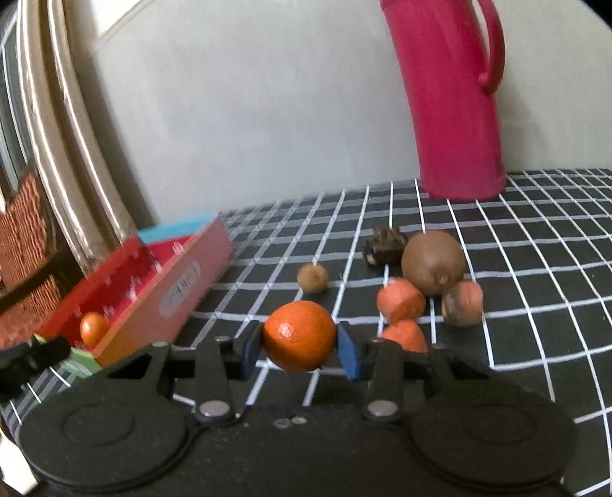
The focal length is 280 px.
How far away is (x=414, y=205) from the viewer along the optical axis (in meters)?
0.35

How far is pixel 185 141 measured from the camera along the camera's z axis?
53.7cm

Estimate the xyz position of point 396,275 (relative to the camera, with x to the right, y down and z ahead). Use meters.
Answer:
(0.085, 0.014, 0.244)

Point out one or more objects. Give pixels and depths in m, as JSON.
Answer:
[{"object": "mottled brownish fruit", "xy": [462, 303], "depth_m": 0.160}, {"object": "small brown fruit", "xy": [313, 278], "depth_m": 0.248}, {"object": "kiwi", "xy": [434, 262], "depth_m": 0.185}, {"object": "pink flask", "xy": [451, 96], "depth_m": 0.259}, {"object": "tabletop", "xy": [536, 306], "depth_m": 0.158}]

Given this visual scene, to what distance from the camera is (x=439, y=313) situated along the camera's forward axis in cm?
19.2

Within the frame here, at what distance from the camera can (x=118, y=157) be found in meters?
0.60

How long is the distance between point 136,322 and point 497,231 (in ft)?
1.18

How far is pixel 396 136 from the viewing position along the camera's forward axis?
0.42m

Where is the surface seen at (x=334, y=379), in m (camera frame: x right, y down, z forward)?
(0.022, 0.078, 0.175)

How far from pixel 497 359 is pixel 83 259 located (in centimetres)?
84.7

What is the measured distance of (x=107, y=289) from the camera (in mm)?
336

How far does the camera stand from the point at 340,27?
33.8 centimetres

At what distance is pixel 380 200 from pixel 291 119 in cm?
21.5

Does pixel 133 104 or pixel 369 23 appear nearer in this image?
pixel 369 23

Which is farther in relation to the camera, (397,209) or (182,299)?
(397,209)

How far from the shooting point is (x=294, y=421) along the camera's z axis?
0.05m

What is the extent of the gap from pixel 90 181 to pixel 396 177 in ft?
2.35

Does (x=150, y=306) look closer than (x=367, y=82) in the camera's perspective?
Yes
